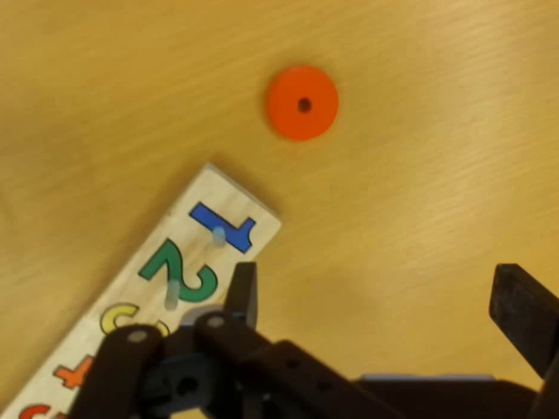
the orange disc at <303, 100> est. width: 3.7cm
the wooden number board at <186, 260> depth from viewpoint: 24.6cm
